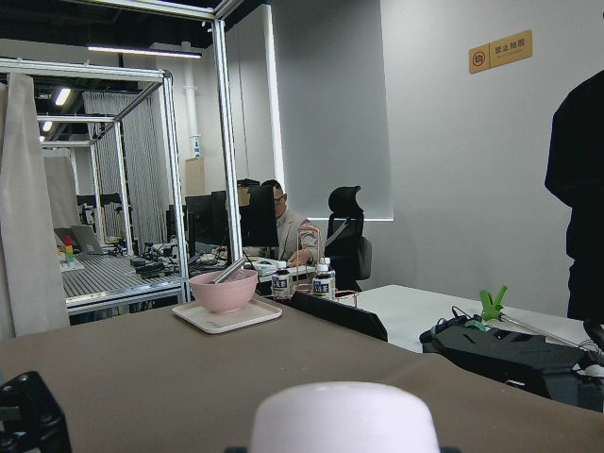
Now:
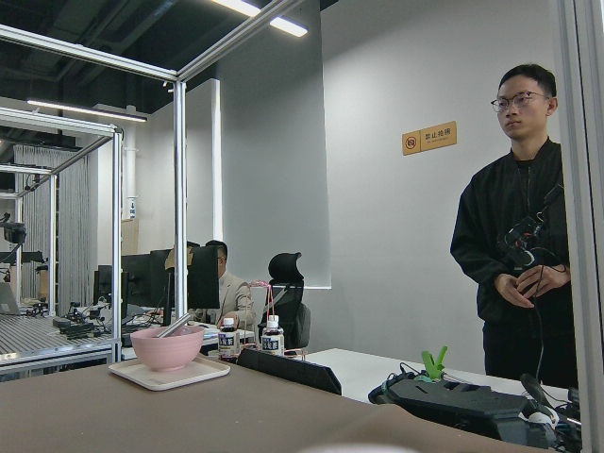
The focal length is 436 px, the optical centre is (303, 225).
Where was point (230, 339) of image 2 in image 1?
[283, 281]
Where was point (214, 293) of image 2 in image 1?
[273, 233]
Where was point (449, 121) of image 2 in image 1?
[523, 30]
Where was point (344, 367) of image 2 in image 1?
[399, 307]
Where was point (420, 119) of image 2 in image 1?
[489, 31]
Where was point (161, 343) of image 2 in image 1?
[217, 289]
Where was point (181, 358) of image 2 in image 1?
[237, 301]
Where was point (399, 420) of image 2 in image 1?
[441, 371]
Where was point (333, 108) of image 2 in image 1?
[391, 25]
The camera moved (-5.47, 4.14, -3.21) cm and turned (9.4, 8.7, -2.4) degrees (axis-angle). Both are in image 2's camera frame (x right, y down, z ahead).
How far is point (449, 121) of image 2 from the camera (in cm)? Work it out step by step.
In image 1: (523, 30)
Lens distortion: small
Without the rotation = (523, 30) rotated by (-9.4, -8.7, 2.4) degrees = (442, 126)
Shift in x = 442 − 449 = -7 px, too small to triangulate
Depth ≈ 283.6 cm
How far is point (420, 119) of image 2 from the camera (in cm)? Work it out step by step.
In image 1: (489, 31)
Lens distortion: small
Without the rotation = (489, 31) rotated by (-9.4, -8.7, 2.4) degrees = (413, 125)
Shift in x = 413 − 420 = -7 px, too small to triangulate
Depth ≈ 299.2 cm
